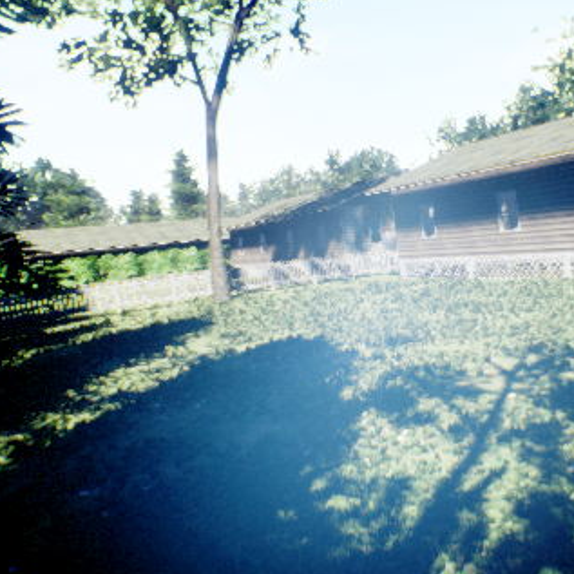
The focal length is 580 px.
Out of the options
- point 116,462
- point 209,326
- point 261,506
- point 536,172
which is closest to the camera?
point 261,506

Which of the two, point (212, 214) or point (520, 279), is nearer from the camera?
point (520, 279)

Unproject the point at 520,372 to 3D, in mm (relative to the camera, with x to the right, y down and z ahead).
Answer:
(3547, 1301, 8420)

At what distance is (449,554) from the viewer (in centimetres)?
382

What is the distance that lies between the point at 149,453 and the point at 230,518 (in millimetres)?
2381

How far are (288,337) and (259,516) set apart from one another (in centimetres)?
894

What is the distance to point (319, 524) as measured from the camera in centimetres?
451

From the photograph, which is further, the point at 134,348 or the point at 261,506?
the point at 134,348

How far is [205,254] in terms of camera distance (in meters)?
56.9

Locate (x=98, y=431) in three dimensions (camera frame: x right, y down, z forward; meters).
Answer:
(-2.40, 1.88, 8.26)

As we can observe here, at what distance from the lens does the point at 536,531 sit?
12.5ft

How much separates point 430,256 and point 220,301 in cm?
961

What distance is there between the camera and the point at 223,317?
20460 mm

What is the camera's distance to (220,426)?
303 inches

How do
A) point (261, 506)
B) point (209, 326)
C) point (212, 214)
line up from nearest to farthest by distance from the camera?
1. point (261, 506)
2. point (209, 326)
3. point (212, 214)

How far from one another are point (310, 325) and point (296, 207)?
28696mm

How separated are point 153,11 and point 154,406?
1863 centimetres

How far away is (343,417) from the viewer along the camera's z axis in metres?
7.31

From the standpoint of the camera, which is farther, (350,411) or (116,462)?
(350,411)

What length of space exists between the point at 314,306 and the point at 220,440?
13345mm

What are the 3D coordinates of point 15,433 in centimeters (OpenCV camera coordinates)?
(-361, 197, 879)

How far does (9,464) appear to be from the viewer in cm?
744

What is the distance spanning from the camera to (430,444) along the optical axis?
5.86 m
